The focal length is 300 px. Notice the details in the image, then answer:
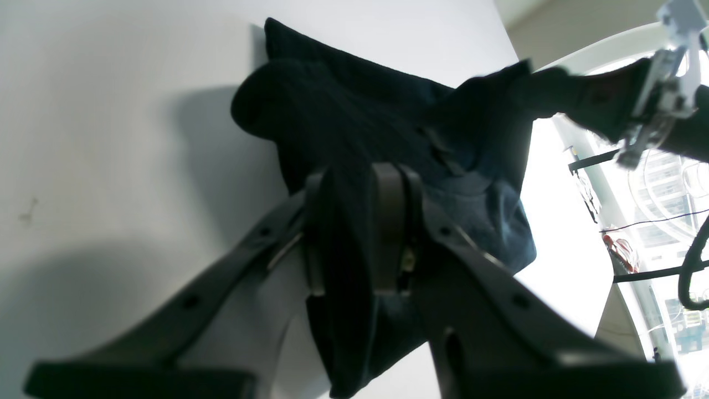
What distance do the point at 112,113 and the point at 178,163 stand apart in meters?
0.039

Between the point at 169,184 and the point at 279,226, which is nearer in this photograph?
the point at 279,226

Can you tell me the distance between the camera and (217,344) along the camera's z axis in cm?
5.9

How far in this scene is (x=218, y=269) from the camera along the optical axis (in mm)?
72

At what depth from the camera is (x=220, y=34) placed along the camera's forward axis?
0.668 feet

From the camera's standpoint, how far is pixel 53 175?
134mm

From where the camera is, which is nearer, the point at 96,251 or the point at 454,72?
the point at 96,251

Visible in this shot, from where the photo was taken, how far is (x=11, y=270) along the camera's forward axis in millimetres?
118

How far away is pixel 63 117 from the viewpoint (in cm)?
14.2

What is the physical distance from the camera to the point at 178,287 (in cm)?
15.0

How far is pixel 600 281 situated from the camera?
511mm

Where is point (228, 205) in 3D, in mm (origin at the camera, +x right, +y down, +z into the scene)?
(-77, 2, 175)

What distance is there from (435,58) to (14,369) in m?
0.416

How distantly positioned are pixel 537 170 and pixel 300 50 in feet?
1.337

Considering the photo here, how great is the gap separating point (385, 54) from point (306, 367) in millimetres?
289

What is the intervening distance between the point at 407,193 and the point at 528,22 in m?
1.809

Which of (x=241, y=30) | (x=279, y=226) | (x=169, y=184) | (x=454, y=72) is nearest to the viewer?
(x=279, y=226)

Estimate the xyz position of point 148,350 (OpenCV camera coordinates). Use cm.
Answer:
(-3.6, 2.5, 5.1)

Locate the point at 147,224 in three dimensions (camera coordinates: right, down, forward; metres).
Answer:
(-0.106, 0.011, 0.150)

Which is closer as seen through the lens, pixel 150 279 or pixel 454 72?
pixel 150 279

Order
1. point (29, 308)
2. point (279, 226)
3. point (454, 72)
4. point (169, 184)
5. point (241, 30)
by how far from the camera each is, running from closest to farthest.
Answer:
1. point (279, 226)
2. point (29, 308)
3. point (169, 184)
4. point (241, 30)
5. point (454, 72)

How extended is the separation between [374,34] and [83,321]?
0.317 meters

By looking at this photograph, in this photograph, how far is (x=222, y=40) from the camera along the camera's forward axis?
203 mm
